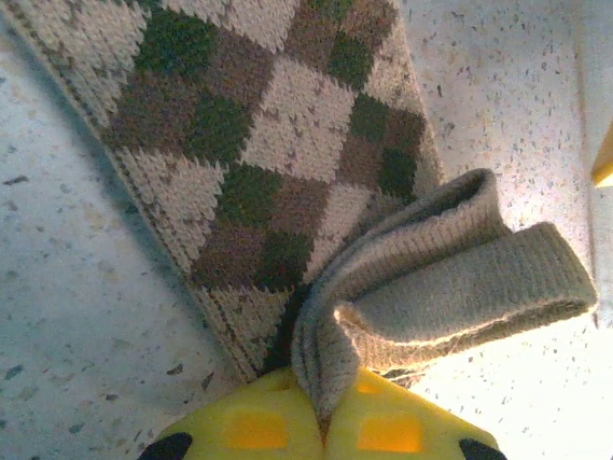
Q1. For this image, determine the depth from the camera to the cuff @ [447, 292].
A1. 8.3 centimeters.

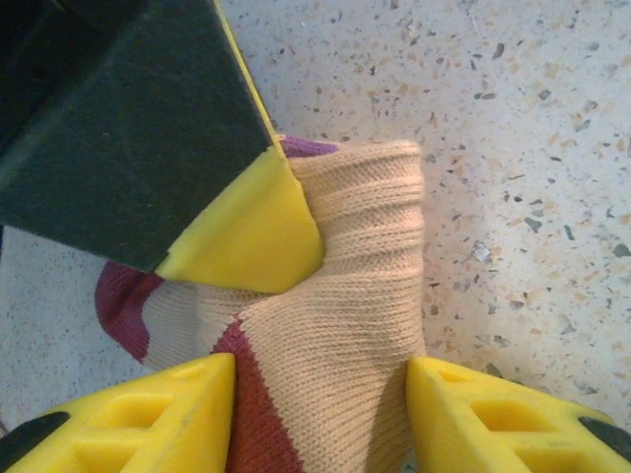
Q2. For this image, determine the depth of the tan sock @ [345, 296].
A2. 8.0 centimeters.

